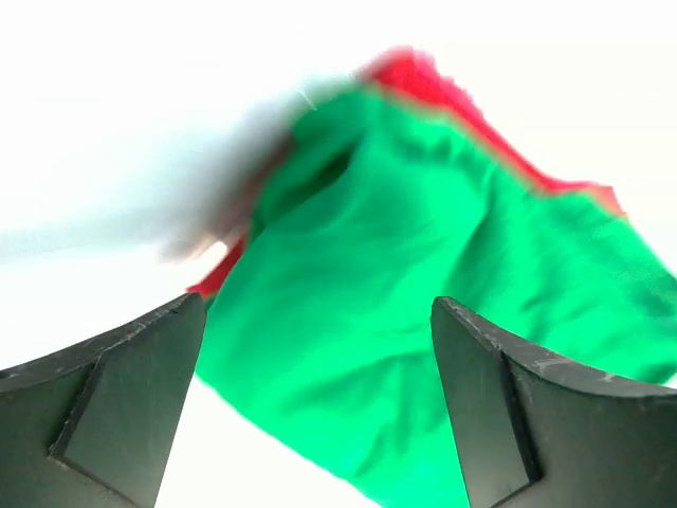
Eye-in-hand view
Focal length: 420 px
The point at (480, 435) appears at a camera distance of 10.1 centimetres.
The point at (614, 331) appears at a camera distance of 23.8 centimetres.
The point at (517, 294) appears at a camera distance of 23.0 centimetres.
The point at (158, 352) appears at a camera distance of 11.3 centimetres.
The point at (613, 189) appears at a camera distance of 25.1 centimetres.
The point at (150, 357) appears at a camera distance of 10.9 centimetres.
The depth of the point at (69, 359) is 8.8 centimetres.
